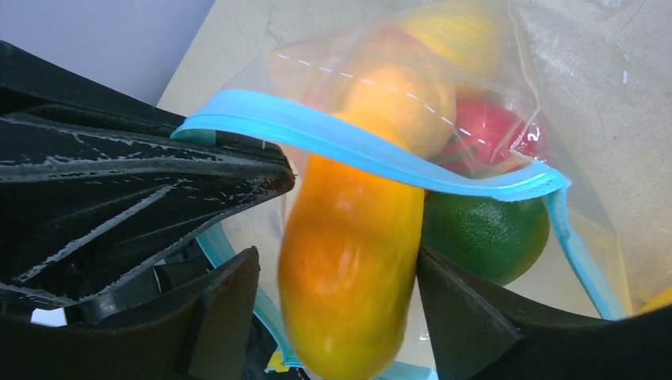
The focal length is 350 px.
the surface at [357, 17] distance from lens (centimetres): 34.1
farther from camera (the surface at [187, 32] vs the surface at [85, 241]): surface at [187, 32]
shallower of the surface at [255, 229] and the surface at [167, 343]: surface at [167, 343]
